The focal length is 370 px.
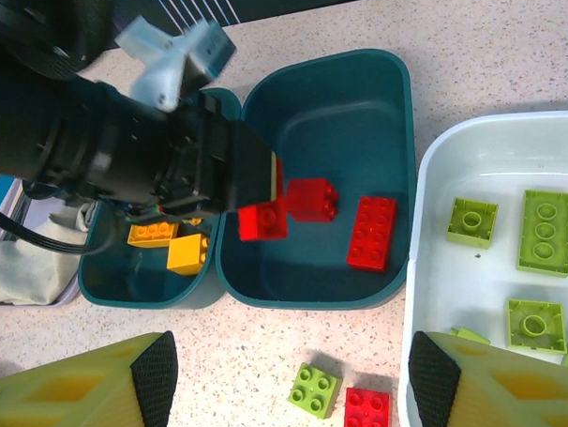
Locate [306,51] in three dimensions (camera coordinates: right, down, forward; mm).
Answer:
(29, -210, 474)

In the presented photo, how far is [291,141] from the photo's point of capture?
16.40 inches

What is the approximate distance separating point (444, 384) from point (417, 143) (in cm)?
31.6

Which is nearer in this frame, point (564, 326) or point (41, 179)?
point (41, 179)

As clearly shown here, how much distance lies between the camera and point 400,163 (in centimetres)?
35.0

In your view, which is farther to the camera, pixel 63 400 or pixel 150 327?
pixel 150 327

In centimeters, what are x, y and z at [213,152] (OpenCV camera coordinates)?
(-3.7, -3.2, 19.4)

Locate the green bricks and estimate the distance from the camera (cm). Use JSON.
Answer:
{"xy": [545, 232], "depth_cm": 26.9}

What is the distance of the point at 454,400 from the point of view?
7.0 cm

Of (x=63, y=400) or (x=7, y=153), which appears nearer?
(x=63, y=400)

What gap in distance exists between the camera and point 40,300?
0.446m

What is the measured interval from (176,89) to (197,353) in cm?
26.4

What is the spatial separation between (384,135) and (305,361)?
230mm

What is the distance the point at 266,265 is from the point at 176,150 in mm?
190

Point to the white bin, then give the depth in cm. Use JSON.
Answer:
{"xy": [473, 164], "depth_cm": 29.6}

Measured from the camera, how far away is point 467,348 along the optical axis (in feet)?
0.257

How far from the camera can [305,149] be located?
404 millimetres

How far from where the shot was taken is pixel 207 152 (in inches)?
7.50

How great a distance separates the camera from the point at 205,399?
0.333 m
